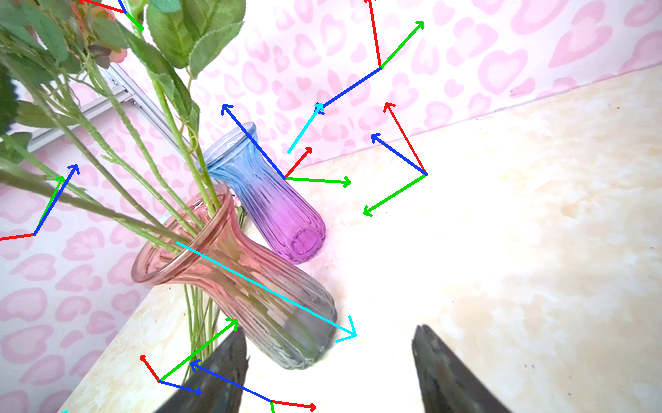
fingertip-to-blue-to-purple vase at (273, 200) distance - 28.2 centimetres
